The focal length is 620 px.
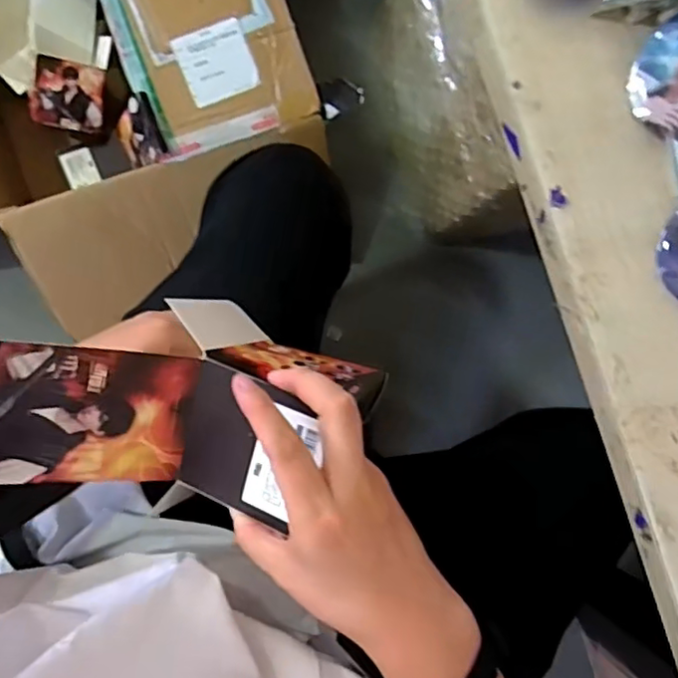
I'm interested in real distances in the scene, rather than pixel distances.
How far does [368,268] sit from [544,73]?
0.735 m

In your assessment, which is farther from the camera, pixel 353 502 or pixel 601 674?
pixel 601 674

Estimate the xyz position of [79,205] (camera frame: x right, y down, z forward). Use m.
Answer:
(-0.362, -0.185, 0.858)

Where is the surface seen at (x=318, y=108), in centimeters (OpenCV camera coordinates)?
(-3.1, -32.8, 89.1)

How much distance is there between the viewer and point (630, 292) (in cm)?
39.2

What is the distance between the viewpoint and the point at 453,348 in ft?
3.728

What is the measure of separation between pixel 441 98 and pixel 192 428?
0.633 m

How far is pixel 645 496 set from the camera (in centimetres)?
39.3

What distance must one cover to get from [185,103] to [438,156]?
36.8 cm

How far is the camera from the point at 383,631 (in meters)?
0.347

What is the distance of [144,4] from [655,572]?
907mm

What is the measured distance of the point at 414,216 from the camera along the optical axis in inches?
43.06

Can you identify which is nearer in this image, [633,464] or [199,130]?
[633,464]

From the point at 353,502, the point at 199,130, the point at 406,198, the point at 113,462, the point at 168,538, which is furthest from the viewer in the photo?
the point at 406,198

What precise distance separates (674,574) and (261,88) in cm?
77.6

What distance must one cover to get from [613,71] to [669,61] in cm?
3.1

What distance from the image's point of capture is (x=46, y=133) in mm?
1005

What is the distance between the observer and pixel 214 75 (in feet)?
2.877

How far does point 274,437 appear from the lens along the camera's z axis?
0.323 metres

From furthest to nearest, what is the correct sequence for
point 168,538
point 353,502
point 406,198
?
point 406,198
point 168,538
point 353,502

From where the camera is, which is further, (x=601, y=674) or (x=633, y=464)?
(x=601, y=674)

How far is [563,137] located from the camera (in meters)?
0.389

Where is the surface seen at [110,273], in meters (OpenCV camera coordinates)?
(-0.335, -0.095, 0.899)
